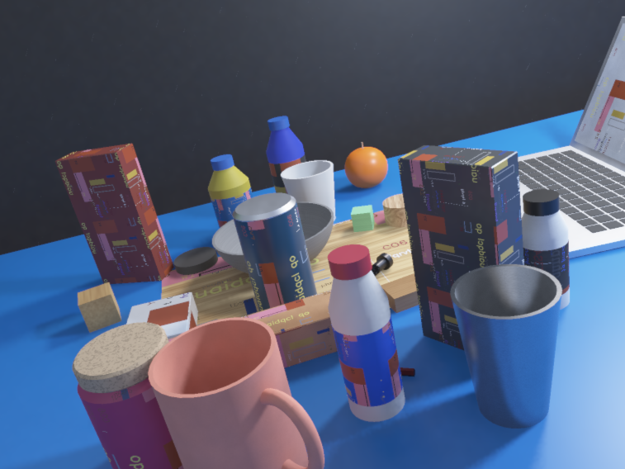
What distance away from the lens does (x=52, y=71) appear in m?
0.999

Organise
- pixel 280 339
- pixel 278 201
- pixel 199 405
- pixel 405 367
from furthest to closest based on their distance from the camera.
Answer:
pixel 278 201
pixel 280 339
pixel 405 367
pixel 199 405

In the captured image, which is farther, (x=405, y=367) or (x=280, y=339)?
(x=280, y=339)

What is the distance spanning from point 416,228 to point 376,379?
130 millimetres

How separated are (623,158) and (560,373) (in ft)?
1.397

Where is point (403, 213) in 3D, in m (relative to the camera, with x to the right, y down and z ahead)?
(0.119, -0.028, 0.742)

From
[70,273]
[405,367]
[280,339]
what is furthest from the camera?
[70,273]

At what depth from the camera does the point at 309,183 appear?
770 millimetres

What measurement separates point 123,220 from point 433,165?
0.442 metres

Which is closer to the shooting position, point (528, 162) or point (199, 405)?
point (199, 405)

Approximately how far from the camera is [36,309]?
74.8cm

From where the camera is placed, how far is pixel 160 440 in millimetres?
402

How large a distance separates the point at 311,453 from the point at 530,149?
741 mm

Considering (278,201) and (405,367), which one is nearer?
(405,367)

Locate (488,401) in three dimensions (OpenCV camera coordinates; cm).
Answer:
(12.5, 11.8, 40.1)

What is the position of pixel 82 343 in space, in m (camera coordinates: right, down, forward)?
(-0.260, 0.123, 0.641)

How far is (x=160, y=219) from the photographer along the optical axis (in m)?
0.984

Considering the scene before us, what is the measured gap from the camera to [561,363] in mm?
453

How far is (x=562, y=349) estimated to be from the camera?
0.468 m

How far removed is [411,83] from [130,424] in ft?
2.959

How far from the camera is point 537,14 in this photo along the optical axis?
111.0cm

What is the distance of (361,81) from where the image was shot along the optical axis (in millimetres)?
1098

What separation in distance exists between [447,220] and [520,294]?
0.077 metres
